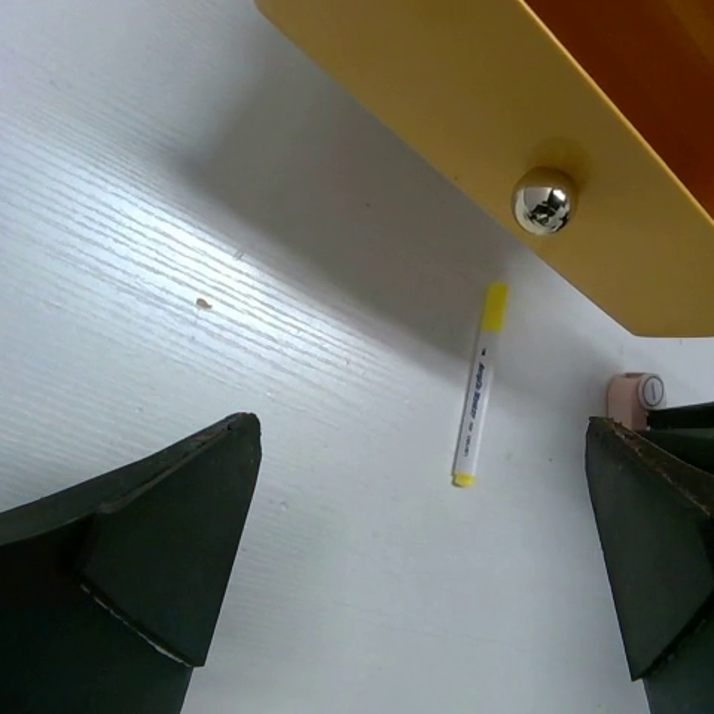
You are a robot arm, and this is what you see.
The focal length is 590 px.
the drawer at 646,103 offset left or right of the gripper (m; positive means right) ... +0.105
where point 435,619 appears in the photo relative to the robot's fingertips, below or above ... below
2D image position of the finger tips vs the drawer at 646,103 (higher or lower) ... lower
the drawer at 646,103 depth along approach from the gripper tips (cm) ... 20.0
